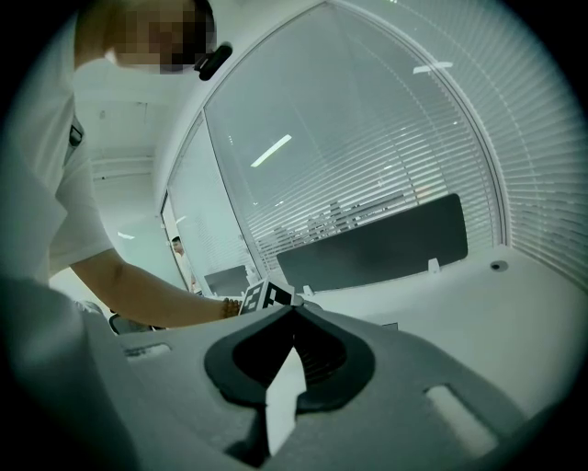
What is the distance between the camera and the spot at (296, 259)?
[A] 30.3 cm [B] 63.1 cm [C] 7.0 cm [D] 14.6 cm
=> B
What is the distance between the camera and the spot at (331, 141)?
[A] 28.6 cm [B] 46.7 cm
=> B
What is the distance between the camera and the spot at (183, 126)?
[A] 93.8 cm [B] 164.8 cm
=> A
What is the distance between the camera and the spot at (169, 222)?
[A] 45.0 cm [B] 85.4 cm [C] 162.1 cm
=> C
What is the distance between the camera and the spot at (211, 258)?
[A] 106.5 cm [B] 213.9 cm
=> A
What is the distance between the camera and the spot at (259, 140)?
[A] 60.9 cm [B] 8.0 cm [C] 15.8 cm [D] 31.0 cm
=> A
